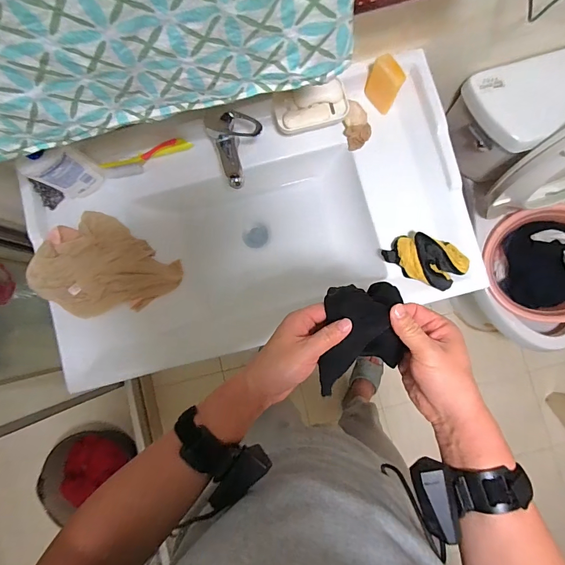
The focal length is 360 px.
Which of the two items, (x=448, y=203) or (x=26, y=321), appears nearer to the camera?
(x=448, y=203)

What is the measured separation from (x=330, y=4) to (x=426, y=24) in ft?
1.66

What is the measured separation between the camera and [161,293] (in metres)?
0.74

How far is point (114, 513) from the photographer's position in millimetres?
329

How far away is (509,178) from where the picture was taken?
0.89 meters

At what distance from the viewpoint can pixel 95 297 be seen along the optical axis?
0.68 metres

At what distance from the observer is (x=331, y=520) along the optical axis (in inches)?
13.22

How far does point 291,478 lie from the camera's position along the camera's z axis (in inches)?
15.54

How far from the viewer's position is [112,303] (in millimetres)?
690

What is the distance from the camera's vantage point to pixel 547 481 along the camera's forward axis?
132.6cm

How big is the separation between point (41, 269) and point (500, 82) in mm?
1027

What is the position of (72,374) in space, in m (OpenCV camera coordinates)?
(-0.392, 0.171, 0.668)

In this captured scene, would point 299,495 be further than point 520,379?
No

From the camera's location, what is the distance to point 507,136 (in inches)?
32.75

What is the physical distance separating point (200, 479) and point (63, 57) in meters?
0.43

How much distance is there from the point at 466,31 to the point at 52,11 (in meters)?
0.75

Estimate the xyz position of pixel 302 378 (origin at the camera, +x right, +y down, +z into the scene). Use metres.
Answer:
(0.021, 0.103, 0.385)

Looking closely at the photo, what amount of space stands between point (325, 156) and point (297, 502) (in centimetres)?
63.6

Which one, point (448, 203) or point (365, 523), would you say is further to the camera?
point (448, 203)

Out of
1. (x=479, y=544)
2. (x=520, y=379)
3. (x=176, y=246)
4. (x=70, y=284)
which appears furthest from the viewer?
(x=520, y=379)

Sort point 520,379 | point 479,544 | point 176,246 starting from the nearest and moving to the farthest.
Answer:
point 479,544 < point 176,246 < point 520,379

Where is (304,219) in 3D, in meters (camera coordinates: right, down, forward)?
(0.049, -0.142, 0.811)

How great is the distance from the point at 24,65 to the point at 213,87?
0.17 m
